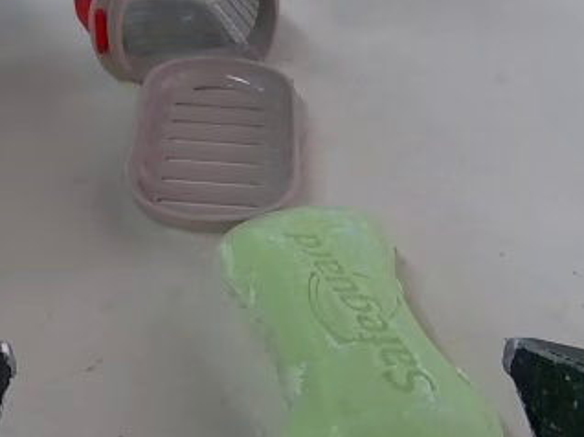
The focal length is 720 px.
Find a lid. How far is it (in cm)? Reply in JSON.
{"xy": [213, 156], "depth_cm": 24.6}
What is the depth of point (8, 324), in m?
0.189
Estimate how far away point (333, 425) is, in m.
0.149
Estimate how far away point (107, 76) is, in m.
0.289
